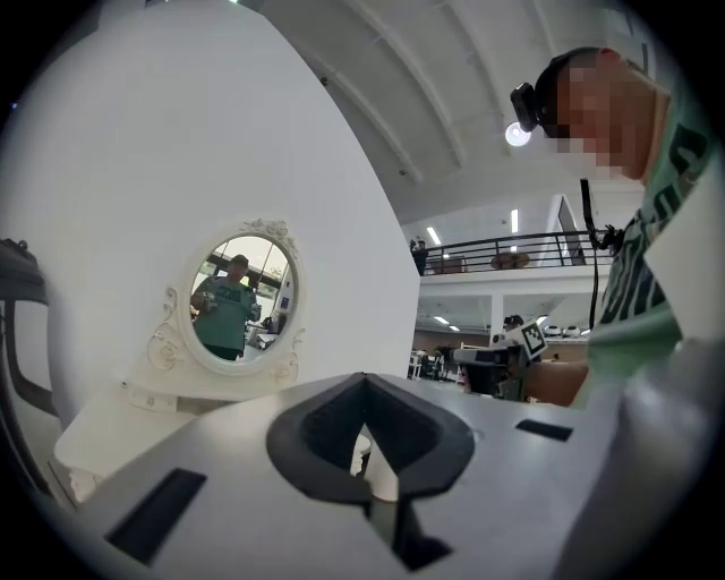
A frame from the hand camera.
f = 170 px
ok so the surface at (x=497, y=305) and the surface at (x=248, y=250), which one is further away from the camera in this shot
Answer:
The surface at (x=497, y=305)
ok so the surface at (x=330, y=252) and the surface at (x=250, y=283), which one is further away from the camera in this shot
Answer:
The surface at (x=330, y=252)
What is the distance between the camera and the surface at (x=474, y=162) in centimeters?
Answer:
363 centimeters
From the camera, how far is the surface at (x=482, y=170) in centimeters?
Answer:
364 centimeters
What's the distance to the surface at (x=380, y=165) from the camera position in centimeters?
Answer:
445 centimeters
